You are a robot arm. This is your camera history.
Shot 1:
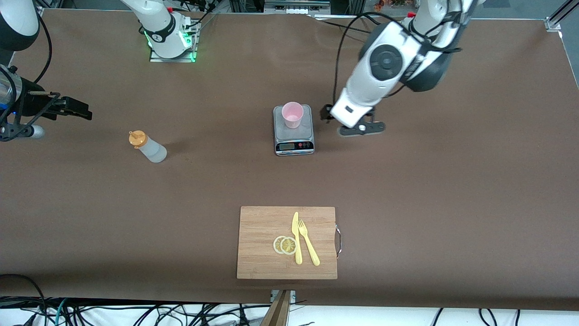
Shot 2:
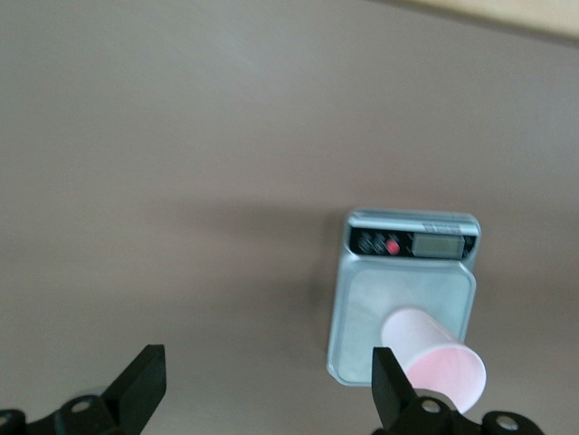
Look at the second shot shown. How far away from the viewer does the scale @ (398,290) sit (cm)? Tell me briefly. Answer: Somewhere near 38.0 cm.
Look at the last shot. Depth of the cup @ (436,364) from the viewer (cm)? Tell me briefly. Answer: It's about 30.1 cm away.
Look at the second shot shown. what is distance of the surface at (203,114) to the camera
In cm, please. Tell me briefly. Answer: 33.8 cm, roughly.
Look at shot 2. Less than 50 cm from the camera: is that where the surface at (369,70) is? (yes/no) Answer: yes
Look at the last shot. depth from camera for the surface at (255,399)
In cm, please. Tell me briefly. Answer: Around 43.0 cm.
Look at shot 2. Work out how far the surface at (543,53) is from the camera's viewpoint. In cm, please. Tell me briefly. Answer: Roughly 34.9 cm from the viewpoint.
